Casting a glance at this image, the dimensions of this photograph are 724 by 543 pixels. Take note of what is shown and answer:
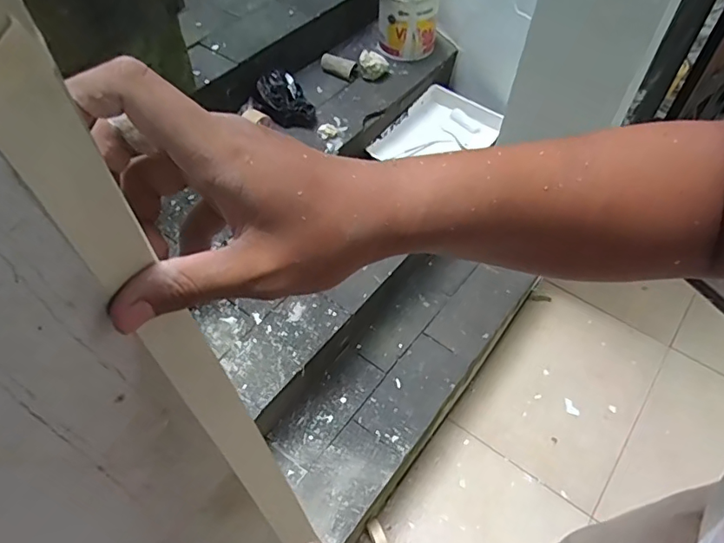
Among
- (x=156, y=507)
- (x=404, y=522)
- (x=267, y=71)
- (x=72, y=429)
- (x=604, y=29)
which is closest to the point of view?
(x=72, y=429)

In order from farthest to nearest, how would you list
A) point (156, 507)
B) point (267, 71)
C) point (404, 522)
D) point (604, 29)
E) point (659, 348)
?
point (659, 348)
point (267, 71)
point (404, 522)
point (604, 29)
point (156, 507)

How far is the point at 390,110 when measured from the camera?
1463mm

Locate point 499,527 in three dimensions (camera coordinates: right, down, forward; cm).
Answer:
(32.9, 61.3, 124.5)

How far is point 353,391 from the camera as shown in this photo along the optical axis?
126.7 cm

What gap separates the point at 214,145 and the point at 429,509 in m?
1.25

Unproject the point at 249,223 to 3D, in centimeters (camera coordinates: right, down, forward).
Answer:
(-4.7, -2.0, 21.9)

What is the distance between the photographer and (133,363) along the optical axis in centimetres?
24.6

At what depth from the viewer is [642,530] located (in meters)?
0.59

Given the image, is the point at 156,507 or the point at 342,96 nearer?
the point at 156,507

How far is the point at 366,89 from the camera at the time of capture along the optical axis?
1464mm

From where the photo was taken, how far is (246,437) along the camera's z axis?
0.29m

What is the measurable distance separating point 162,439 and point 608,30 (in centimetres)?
121.3

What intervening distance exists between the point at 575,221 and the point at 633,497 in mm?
1297

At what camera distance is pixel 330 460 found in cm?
117.1

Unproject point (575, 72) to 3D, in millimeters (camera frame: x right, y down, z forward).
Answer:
(518, -484, 1267)

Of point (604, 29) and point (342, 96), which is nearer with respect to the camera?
point (604, 29)

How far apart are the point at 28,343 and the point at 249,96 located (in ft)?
4.19

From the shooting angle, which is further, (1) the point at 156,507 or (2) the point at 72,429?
(1) the point at 156,507

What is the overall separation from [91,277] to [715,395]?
169.5 cm

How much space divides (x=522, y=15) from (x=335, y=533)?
1.30m

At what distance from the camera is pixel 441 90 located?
157.3cm

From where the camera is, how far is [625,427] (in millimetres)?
1415
